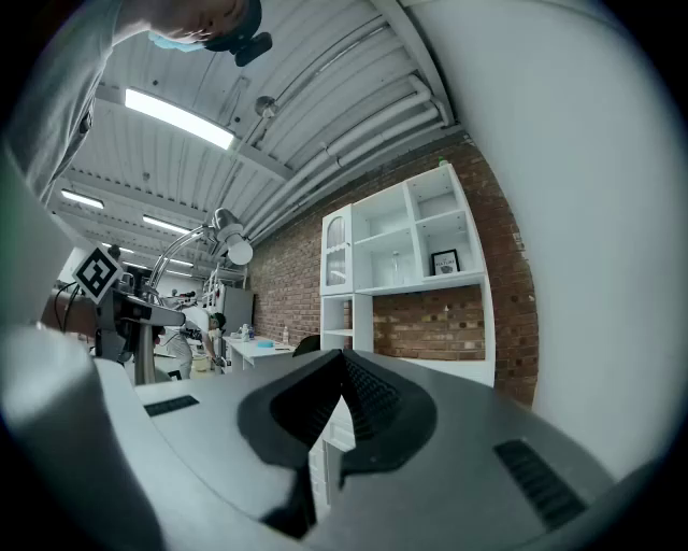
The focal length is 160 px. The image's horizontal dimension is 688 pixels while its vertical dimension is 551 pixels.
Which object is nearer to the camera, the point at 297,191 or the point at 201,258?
the point at 297,191

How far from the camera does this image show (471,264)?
78.1 centimetres

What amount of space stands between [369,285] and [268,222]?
1.942m

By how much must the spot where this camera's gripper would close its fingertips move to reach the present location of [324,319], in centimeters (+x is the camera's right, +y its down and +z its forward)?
(-14.5, 26.7, 98.5)

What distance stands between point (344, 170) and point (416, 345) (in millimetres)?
1676

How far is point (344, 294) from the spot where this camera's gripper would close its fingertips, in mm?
906

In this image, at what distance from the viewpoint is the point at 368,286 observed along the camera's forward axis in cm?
110.9

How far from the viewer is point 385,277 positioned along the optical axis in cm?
112.0

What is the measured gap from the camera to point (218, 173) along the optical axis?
1706 mm

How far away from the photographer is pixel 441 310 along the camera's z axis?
90.3 centimetres

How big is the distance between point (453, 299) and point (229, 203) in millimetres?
3307

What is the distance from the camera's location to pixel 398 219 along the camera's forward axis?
3.695ft

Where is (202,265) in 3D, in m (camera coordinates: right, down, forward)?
(-3.735, -0.195, 3.424)

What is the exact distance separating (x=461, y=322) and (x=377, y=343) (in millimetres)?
586

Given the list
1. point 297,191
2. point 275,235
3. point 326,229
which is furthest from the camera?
point 275,235

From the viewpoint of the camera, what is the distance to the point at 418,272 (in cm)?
73.9

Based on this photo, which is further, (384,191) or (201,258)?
(201,258)

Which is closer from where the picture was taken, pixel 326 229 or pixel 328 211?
pixel 326 229

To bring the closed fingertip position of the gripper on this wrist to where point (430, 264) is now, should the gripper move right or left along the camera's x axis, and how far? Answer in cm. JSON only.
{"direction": "right", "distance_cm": 51.2}

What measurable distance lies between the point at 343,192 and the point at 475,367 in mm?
1880

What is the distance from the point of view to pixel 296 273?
192.4 cm

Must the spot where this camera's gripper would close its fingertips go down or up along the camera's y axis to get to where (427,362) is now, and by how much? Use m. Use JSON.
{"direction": "down", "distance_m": 0.474}

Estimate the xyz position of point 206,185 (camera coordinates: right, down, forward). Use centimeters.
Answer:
(-213.6, -133.8, 186.1)

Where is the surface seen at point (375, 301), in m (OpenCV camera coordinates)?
(0.223, 0.219, 1.202)

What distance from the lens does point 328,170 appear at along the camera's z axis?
1.455 m

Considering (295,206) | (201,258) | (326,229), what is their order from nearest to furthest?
1. (326,229)
2. (295,206)
3. (201,258)

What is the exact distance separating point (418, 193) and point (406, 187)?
14.7 centimetres
